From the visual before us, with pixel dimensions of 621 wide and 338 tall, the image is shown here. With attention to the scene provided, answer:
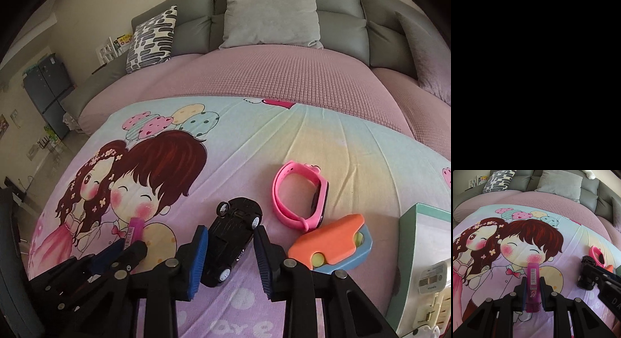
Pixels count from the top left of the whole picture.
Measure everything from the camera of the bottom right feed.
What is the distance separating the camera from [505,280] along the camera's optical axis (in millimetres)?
114

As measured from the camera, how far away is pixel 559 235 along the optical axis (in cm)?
18.5

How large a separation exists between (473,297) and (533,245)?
5.78 inches

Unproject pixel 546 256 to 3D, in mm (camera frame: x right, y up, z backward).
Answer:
(18, -6, -147)

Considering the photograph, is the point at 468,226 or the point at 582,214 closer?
the point at 468,226

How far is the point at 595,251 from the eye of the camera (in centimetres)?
17.6

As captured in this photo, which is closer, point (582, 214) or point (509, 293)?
point (509, 293)

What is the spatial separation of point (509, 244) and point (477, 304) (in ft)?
0.414

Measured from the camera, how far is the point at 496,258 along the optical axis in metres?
0.132

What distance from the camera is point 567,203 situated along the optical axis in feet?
1.369

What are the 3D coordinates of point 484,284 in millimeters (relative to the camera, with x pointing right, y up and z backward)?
(-85, -49, -102)

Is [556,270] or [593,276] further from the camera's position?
[556,270]

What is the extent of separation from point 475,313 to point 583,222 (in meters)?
0.428

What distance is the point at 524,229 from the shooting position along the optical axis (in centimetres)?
18.0

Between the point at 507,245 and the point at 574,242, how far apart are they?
15.5 cm

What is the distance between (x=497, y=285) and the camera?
0.348 feet

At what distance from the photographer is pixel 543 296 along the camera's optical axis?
78 millimetres
